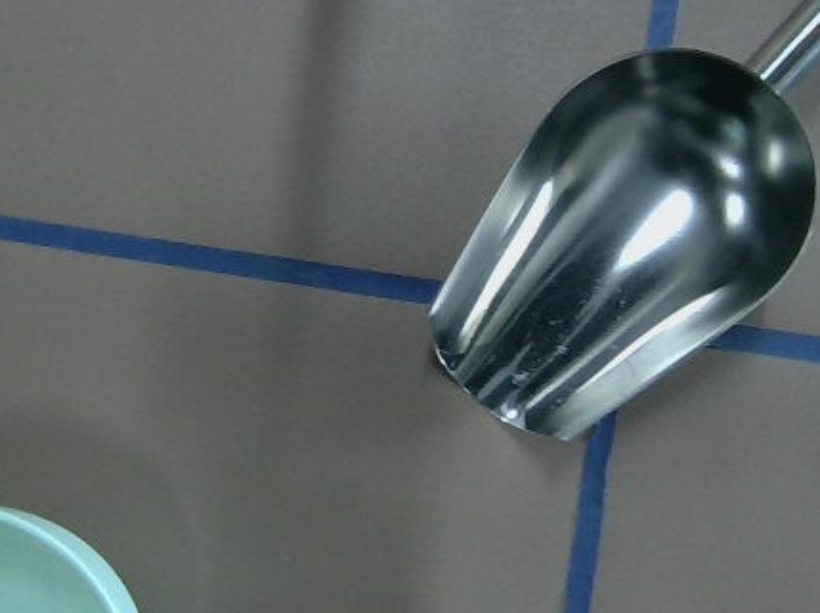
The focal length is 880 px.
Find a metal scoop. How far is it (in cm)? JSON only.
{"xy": [647, 220], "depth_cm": 31.2}
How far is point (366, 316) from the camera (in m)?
0.35
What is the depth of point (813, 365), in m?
0.33
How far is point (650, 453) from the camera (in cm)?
33.2
